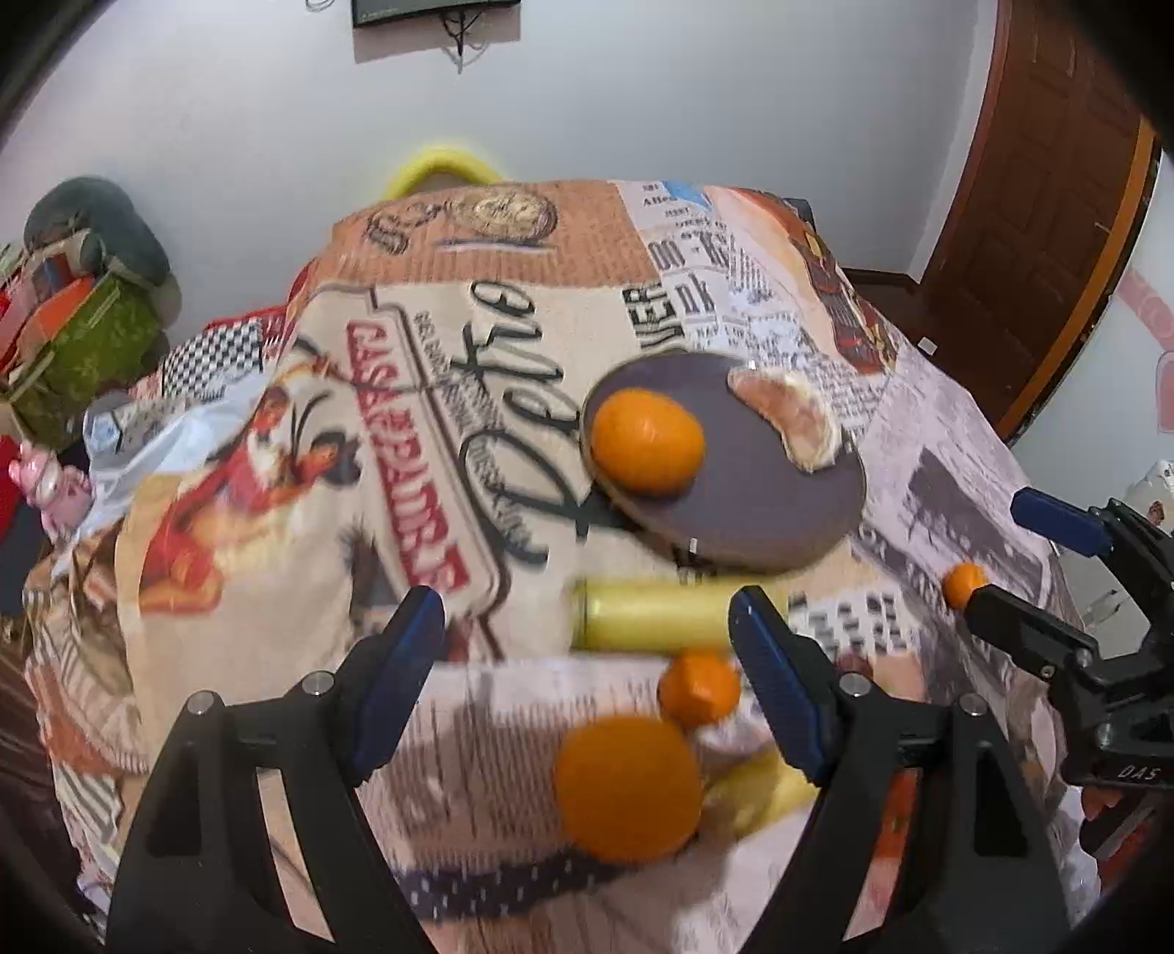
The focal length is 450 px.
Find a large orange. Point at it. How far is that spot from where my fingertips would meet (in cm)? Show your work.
Where the fingertips would meet: at (588, 590), depth ≈ 13.1 cm
Large orange: at (646, 442), depth ≈ 22.7 cm
Forward = object depth - fingertip depth = 22.7 - 13.1 = 9.6 cm
Right of the fingertips ≈ 2.9 cm
Down from the fingertips ≈ -5.0 cm
Distance = sqrt(forward^2 + right^2 + down^2) = sqrt(9.6^2 + 2.9^2 + (-5.0)^2) = 11.2 cm
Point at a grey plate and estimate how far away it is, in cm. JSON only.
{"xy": [752, 511], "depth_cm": 25.7}
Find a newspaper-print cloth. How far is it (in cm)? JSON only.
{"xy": [409, 442], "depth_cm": 29.1}
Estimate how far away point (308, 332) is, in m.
0.289
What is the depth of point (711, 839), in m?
0.146
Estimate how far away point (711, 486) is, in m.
0.271
